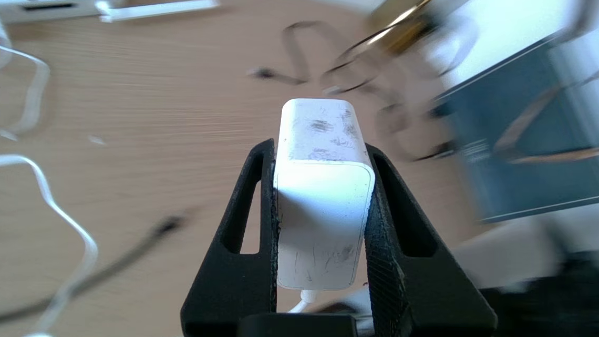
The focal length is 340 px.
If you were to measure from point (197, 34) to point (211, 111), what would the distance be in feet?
0.429

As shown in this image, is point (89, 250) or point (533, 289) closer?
point (89, 250)

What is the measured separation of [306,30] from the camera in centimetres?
67.4

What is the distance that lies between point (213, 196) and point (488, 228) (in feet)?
2.215

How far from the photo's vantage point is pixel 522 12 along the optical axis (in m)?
0.778

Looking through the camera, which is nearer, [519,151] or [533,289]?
[533,289]

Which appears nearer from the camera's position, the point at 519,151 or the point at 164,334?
the point at 164,334

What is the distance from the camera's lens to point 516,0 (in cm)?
78.3

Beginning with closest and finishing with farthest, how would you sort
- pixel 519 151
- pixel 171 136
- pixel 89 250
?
pixel 89 250
pixel 171 136
pixel 519 151

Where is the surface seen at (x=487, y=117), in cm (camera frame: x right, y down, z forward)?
(40.0, -10.9, 73.7)

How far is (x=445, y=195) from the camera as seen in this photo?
768mm

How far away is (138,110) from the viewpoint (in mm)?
419

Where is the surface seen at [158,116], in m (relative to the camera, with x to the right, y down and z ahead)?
(-0.182, -0.067, 0.432)

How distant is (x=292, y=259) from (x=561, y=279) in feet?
1.951

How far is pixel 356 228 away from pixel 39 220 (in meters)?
0.347

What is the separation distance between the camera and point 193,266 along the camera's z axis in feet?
1.287

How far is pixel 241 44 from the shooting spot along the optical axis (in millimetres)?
561

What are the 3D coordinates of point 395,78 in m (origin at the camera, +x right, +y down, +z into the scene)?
(0.222, -0.210, 0.802)

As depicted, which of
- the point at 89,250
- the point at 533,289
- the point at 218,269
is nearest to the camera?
the point at 218,269

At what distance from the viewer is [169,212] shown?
0.398m

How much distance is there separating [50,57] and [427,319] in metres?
0.467

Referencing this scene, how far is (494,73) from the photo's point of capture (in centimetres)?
71.6

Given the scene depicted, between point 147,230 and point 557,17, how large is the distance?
0.885 m
